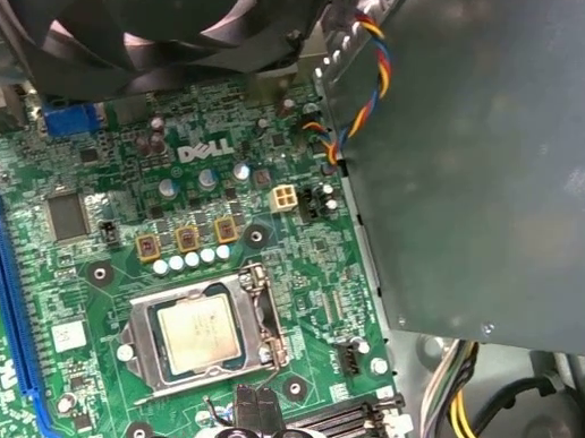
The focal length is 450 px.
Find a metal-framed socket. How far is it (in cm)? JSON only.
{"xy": [141, 359], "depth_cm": 20.3}
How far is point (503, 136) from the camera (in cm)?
13.1
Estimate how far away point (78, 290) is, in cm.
20.4
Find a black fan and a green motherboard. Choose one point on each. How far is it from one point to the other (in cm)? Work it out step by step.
Black fan: at (145, 31), depth ~ 12.8 cm
Green motherboard: at (101, 278), depth ~ 20.6 cm
Difference in the image plane ~ 8.2 cm
Depth difference = 20.6 - 12.8 = 7.8 cm
Straight-line distance = sqrt(difference in the image plane**2 + depth difference**2) = sqrt(8.2**2 + 7.8**2) = 11.3 cm
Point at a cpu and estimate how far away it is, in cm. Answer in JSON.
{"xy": [197, 328], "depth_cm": 20.4}
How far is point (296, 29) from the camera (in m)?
0.15
